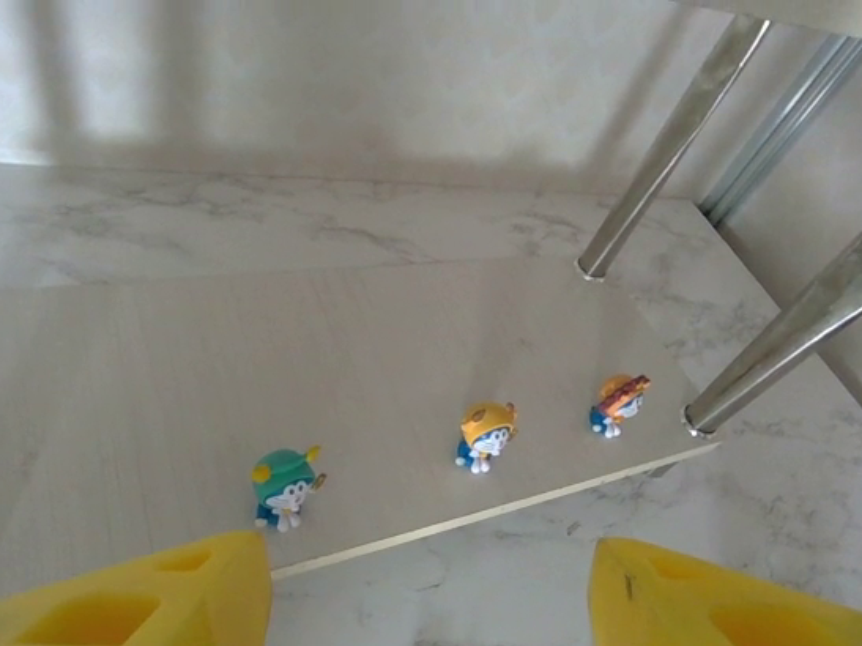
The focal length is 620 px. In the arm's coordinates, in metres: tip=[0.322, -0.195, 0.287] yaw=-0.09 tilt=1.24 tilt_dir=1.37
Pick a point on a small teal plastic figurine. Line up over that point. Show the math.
Small teal plastic figurine: at (287, 479)
Going straight down, the gripper lands: below the image
Gap right in the image: about -0.016 m
Gap up in the image: about 0.108 m
Image right, in the arm's axes = (cos(yaw), sin(yaw)) = (cos(-0.09), sin(-0.09)) = (0.996, -0.090)
Image up, in the arm's axes = (-sin(yaw), cos(yaw)) = (0.090, 0.996)
Move = gap right * image right + gap up * image up = -0.016 * (0.996, -0.090) + 0.108 * (0.090, 0.996) = (-0.006, 0.109) m
New position = tip + move = (0.322, -0.195) + (-0.006, 0.109) = (0.316, -0.086) m
Distance to move = sqrt((-0.006)^2 + 0.109^2) = 0.109 m
Lined up before the move (within 0.02 m)? 0.109 >= 0.02, so no
